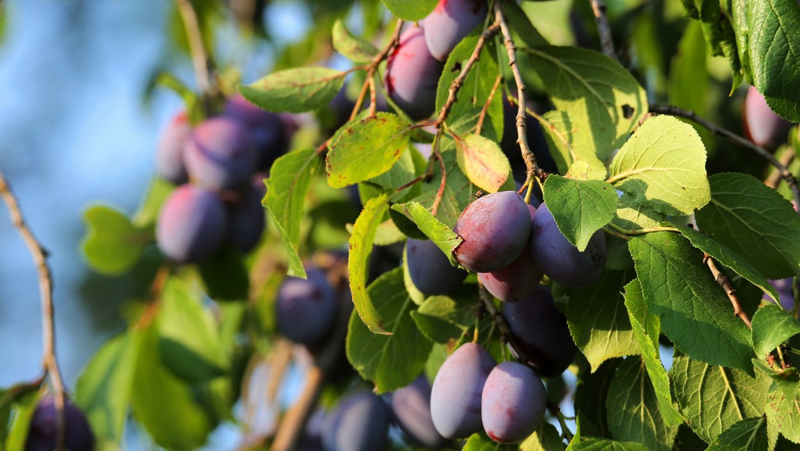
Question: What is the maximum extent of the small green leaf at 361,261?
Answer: 63 mm

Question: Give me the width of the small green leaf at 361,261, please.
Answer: 32 mm

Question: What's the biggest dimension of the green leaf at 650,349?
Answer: 69 mm

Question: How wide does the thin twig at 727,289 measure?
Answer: 4 mm

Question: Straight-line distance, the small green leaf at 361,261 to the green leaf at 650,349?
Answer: 150 mm

